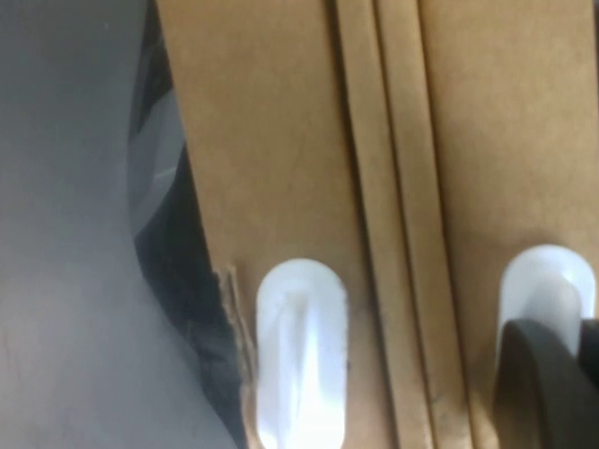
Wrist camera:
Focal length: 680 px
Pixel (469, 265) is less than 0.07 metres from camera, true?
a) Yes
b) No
b

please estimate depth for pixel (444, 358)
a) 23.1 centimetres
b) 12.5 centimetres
b

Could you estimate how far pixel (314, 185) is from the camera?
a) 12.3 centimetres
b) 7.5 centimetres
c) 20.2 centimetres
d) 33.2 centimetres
a

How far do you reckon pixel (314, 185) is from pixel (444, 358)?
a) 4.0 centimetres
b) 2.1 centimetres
a

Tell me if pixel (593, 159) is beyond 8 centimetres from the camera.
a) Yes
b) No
a

